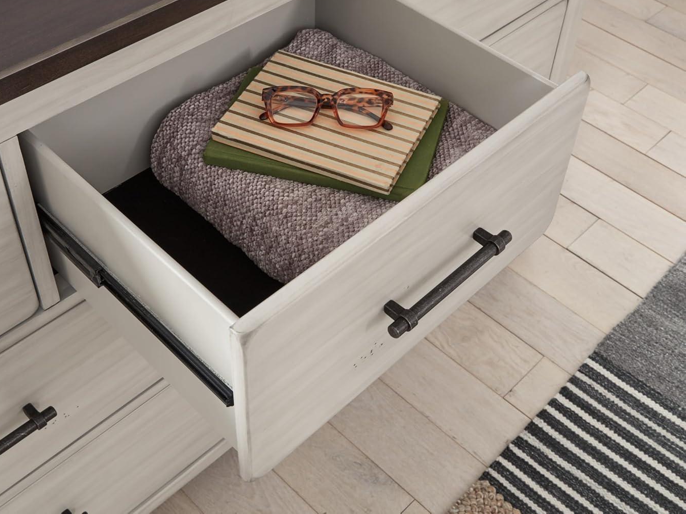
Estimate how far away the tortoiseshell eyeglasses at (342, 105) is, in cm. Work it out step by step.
Endpoints: (262, 101), (393, 102)
Actual size ≈ 14.6 cm
Apparent size = √((393 − 262)² + (102 − 101)²) = 131 px
Focal length ≈ 810 px
Distance from the camera = focal length × actual size ÷ apparent size = 810 × 14.6 ÷ 131 = 90.3 cm
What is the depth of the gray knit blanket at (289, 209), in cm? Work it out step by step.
Endpoints: (150, 164), (493, 130)
Actual size ≈ 36.5 cm
Apparent size = √((493 − 150)² + (164 − 130)²) = 345 px
Distance from the camera = focal length × actual size ÷ apparent size = 810 × 36.5 ÷ 345 = 85.7 cm
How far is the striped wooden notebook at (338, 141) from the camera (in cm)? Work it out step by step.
Endpoints: (237, 93), (417, 149)
Actual size ≈ 20.5 cm
Apparent size = √((417 − 237)² + (149 − 93)²) = 189 px
Distance from the camera = focal length × actual size ÷ apparent size = 810 × 20.5 ÷ 189 = 87.9 cm
